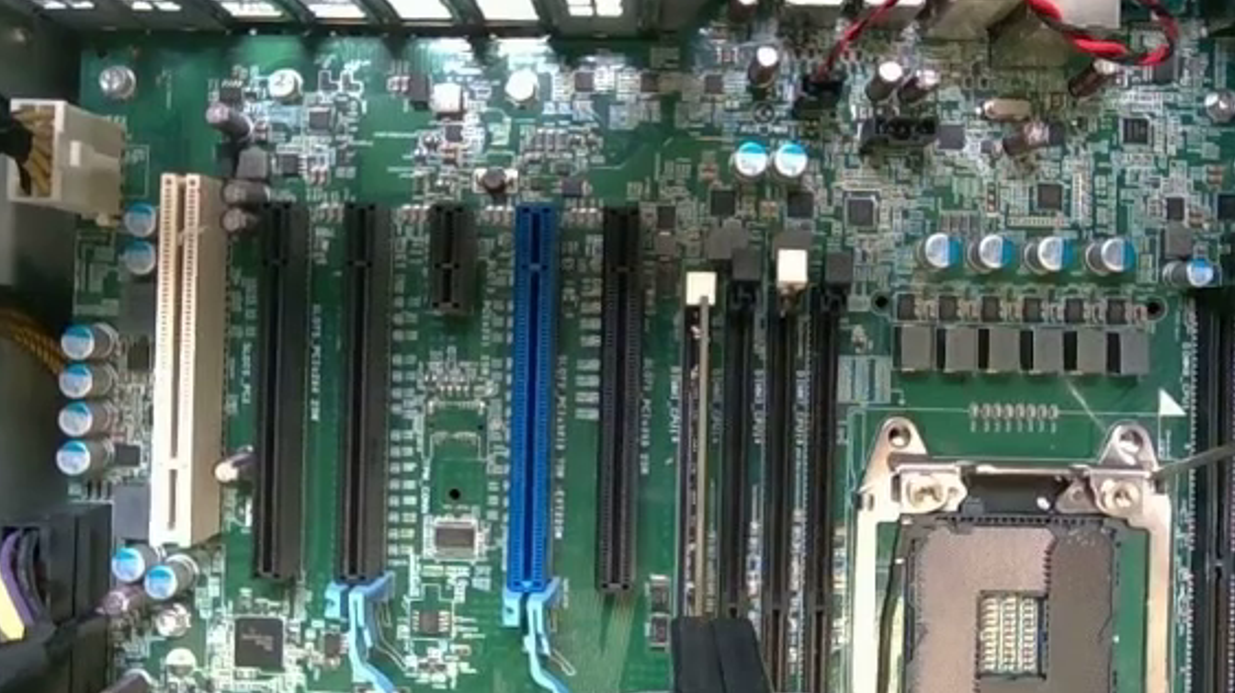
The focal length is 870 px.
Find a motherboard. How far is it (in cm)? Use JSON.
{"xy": [503, 356], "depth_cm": 21.1}
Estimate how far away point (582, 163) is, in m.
0.211
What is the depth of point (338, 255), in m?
0.211
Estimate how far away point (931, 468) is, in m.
0.204
